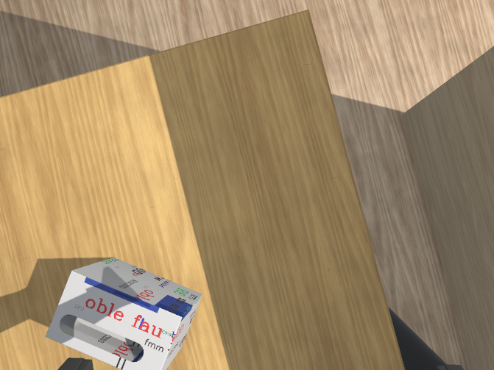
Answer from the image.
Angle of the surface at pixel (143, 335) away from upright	90 deg
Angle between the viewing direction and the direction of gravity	6 deg
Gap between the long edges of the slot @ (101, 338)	13 mm
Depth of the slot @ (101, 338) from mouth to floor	20 mm
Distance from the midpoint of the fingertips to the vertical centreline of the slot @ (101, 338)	119 mm
